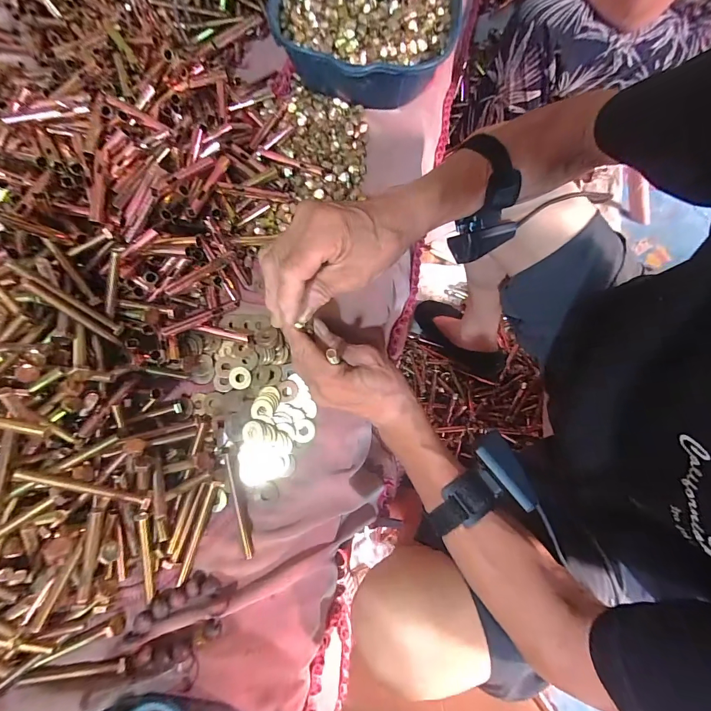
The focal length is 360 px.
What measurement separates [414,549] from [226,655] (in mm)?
200

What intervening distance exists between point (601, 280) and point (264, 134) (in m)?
0.46

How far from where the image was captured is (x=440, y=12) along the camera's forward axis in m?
0.46

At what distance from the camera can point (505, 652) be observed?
301mm

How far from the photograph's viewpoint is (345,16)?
0.43 metres

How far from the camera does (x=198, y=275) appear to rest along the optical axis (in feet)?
1.27

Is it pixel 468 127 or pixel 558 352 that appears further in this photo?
pixel 468 127

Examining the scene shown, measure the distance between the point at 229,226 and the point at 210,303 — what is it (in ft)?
0.31

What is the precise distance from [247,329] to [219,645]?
0.31 m

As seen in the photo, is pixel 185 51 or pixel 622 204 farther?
pixel 622 204

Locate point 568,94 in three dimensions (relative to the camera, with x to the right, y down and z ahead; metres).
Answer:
(0.401, -0.492, 0.674)

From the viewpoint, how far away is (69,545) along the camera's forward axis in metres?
0.30

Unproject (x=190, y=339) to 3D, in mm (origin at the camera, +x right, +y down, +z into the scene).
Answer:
(-187, -18, 406)

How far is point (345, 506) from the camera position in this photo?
372mm

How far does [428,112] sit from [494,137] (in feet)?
0.72

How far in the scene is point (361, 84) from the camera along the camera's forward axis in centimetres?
43.0

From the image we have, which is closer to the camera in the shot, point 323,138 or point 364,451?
point 364,451

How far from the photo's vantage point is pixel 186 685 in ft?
1.05

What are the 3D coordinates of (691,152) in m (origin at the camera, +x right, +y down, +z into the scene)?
(0.284, -0.171, 0.302)

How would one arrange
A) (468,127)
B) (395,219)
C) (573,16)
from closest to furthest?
(395,219) < (573,16) < (468,127)

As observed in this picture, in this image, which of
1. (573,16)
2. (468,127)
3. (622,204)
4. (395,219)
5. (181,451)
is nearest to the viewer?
(395,219)

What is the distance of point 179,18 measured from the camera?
51.6 cm

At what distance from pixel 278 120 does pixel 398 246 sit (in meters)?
0.31
